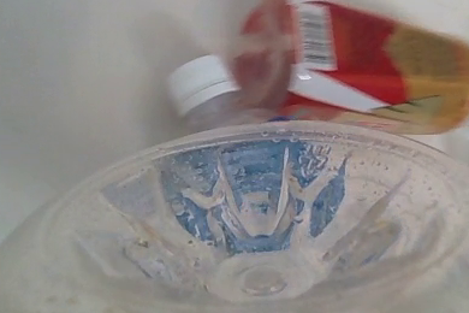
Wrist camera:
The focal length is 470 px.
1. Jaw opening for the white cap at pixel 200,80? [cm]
Roughly 2.1 cm.
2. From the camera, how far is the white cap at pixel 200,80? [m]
It's about 0.218 m away.
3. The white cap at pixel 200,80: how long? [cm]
3.0 cm.
